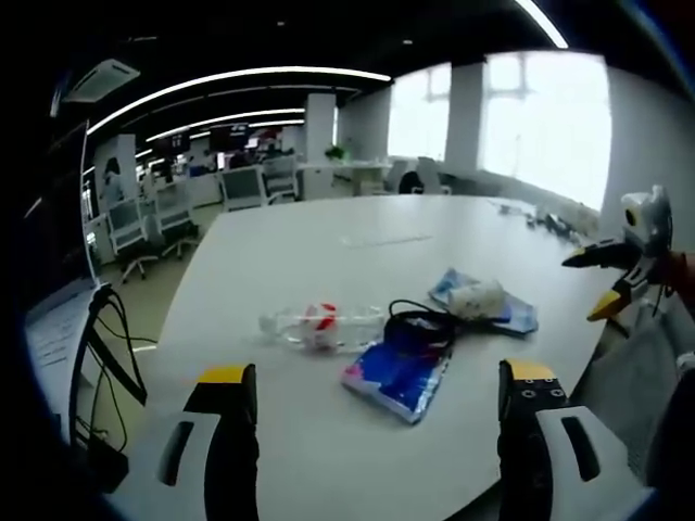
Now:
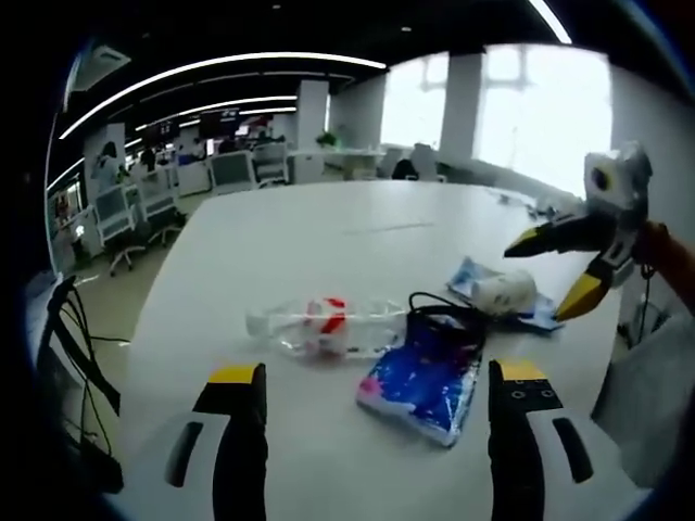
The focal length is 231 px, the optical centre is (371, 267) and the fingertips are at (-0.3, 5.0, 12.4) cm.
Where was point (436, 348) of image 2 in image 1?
[409, 345]
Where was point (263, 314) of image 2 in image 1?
[273, 316]
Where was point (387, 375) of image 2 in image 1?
[367, 365]
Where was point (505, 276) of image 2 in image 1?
[479, 285]
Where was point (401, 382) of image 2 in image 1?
[379, 371]
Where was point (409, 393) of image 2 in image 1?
[384, 378]
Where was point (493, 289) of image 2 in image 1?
[464, 296]
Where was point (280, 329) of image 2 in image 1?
[286, 328]
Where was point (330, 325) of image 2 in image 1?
[323, 324]
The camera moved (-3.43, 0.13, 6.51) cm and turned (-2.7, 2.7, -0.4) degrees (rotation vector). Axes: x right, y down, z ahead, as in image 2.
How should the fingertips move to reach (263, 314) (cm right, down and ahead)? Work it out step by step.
Same point in image 1: (273, 316)
Lens distortion: small
Corrected for the turn = (273, 316) rotated by (2.7, -2.7, 0.4) degrees = (261, 305)
Parallax in y = 305 - 314 = -9 px, too small to triangulate
Depth by eye: about 22.7 cm
Right of the camera: about -11.6 cm
Down from the camera: about 5.1 cm
Offset = (right, down, depth) - fingertips = (-11.6, 5.1, 22.7) - (-0.3, 5.0, 12.4) = (-11.3, 0.1, 10.3) cm
Is that point where the fingertips would close? no
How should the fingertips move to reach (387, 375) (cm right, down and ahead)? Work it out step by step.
Same point in image 1: (367, 365)
Lens distortion: small
Corrected for the turn = (367, 365) rotated by (2.7, -2.7, 0.4) degrees = (356, 353)
Parallax in x = 356 - 387 = -31 px
Pixels from centre = 356 - 371 = -15 px
Depth = (focal length * move right - pixels from centre * move ahead) / parallax = (231 * (-3.43) - (-15) * 6.51) / (-31) = (-792.33 - (-97.65)) / (-31) = -694.68 / (-31) = 22.4 cm
Right of the camera: about 1.7 cm
Down from the camera: about 11.3 cm
Offset = (right, down, depth) - fingertips = (1.7, 11.3, 22.4) - (-0.3, 5.0, 12.4) = (2.0, 6.3, 10.0) cm
Is that point where the fingertips would close? no
